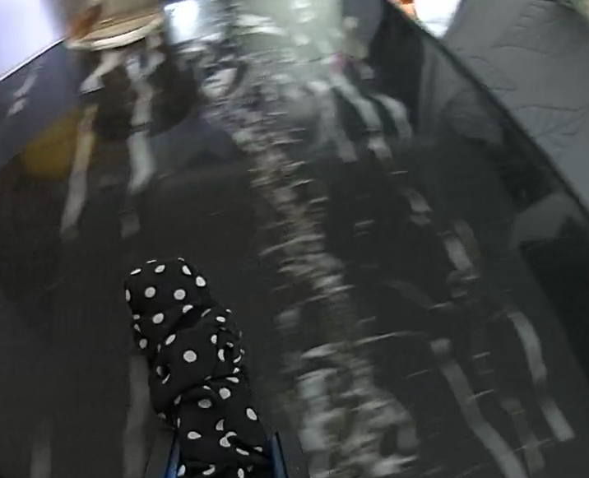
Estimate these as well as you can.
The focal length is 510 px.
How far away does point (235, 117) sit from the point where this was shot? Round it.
24 cm
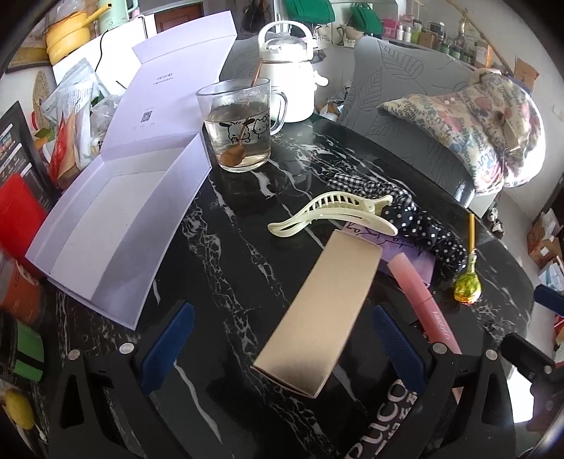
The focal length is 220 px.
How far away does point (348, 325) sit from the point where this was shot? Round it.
11 cm
